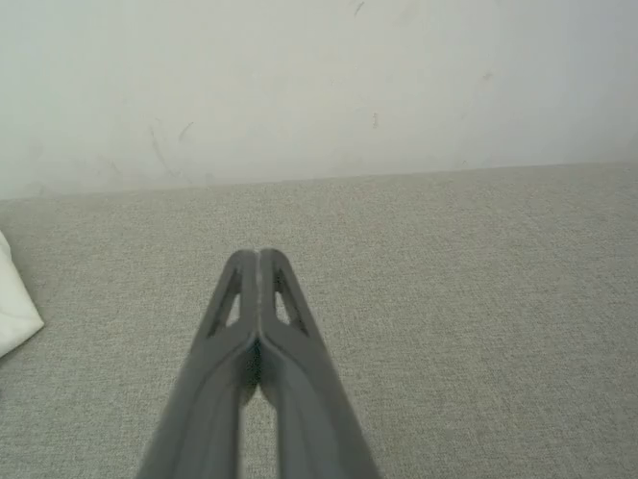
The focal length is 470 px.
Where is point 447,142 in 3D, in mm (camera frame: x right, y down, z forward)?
(156, -118, 588)

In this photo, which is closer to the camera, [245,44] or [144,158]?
[245,44]

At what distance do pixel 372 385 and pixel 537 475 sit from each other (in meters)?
0.081

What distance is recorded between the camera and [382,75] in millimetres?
527

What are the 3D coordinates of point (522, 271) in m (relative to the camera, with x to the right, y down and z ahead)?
(0.131, 0.021, 0.317)

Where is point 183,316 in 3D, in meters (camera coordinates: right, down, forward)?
(-0.083, 0.047, 0.283)

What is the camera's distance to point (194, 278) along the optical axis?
1.020 ft

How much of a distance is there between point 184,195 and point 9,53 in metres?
0.260

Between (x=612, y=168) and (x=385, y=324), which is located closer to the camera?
(x=385, y=324)

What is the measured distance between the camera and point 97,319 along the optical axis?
28.0cm

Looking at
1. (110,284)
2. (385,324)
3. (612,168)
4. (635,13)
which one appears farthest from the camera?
(635,13)

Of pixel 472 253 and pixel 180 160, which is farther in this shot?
pixel 180 160

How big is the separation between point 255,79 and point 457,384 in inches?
15.36

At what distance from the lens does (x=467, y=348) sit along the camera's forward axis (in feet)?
0.872

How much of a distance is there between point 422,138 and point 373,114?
71mm

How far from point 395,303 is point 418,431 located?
0.083m

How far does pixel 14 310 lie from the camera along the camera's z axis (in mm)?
276

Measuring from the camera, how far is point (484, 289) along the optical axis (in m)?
0.303

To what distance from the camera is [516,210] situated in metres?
0.382

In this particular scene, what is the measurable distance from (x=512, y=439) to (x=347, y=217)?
19.5cm

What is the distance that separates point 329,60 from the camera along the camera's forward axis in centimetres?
50.9

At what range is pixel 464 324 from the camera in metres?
0.280

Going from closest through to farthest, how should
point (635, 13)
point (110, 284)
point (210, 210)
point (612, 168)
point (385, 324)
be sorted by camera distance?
point (385, 324) → point (110, 284) → point (210, 210) → point (612, 168) → point (635, 13)
